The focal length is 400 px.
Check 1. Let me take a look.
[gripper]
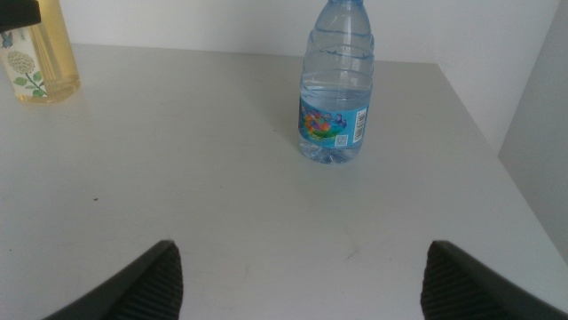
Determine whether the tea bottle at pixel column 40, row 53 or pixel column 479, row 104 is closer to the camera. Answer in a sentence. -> Out of the tea bottle at pixel column 40, row 53 and pixel column 479, row 104, closest to the camera is the tea bottle at pixel column 40, row 53.
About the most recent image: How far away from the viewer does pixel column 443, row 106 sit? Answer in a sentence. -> Judging by eye, pixel column 443, row 106 is 50.1 centimeters from the camera.
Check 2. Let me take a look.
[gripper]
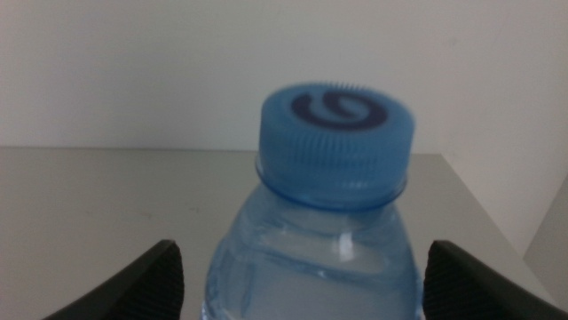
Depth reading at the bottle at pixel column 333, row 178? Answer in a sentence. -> The range from the camera to the bottle at pixel column 333, row 178 is 32.9 centimeters.
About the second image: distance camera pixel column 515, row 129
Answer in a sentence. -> The image puts pixel column 515, row 129 at a depth of 37.5 centimeters.
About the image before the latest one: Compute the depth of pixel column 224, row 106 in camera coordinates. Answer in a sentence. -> Measured from the camera, pixel column 224, row 106 is 47.9 centimeters away.
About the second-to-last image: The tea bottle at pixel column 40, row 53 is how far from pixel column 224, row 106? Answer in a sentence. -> The actual distance between pixel column 224, row 106 and the tea bottle at pixel column 40, row 53 is close to 20.3 centimeters.
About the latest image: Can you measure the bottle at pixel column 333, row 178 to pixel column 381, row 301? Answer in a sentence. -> In the real scene, the bottle at pixel column 333, row 178 and pixel column 381, row 301 are separated by 11.9 centimeters, point to point.
